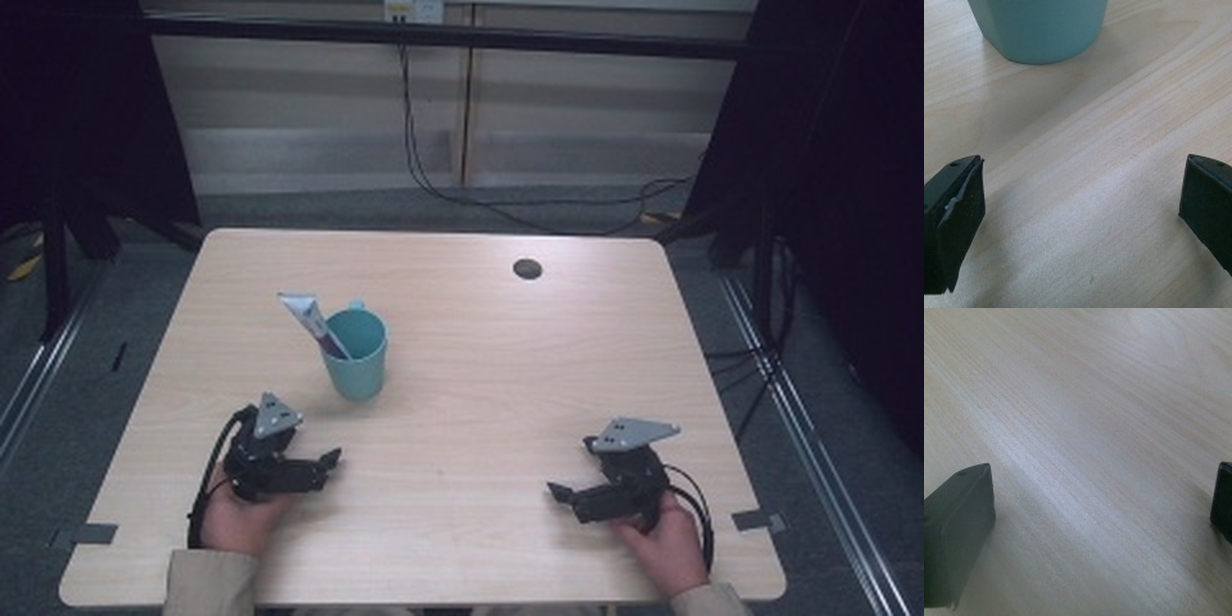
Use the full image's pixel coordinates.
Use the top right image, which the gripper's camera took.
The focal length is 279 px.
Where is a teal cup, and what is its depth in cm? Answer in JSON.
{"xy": [1040, 30], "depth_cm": 12.9}
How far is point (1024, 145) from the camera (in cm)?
12.5
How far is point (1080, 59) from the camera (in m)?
0.151
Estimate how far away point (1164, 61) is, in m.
0.148
